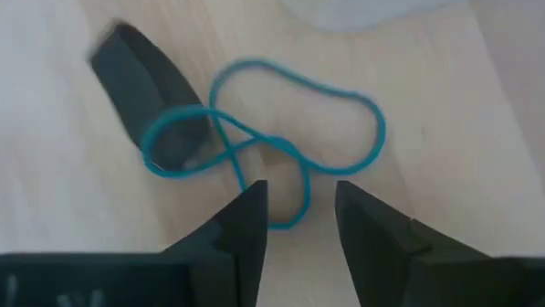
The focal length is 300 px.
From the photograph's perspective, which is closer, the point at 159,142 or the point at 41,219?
the point at 159,142

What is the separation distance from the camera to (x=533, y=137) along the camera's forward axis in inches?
4.27

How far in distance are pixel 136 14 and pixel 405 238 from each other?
12.4cm

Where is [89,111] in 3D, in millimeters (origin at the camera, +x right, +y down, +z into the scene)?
(-74, -17, 118)

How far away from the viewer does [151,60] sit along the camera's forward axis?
0.333ft

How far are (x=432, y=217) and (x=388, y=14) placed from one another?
7.9 centimetres

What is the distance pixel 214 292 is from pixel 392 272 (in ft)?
0.147

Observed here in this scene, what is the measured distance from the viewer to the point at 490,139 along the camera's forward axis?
109 millimetres

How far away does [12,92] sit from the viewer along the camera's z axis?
0.120 meters

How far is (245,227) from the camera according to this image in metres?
0.070

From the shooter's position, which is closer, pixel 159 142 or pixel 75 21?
pixel 159 142

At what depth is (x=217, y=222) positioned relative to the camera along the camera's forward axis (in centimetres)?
7.2

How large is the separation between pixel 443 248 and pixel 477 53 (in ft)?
0.283

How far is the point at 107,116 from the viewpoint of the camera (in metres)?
0.118

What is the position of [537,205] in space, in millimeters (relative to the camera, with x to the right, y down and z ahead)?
(98, 19, 108)

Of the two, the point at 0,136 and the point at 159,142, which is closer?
the point at 159,142

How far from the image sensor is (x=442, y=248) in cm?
6.1

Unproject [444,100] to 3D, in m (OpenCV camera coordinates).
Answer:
(0.065, -0.020, 0.111)

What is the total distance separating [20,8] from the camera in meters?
0.121

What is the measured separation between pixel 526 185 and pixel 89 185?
167mm

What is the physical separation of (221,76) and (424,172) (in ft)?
0.281
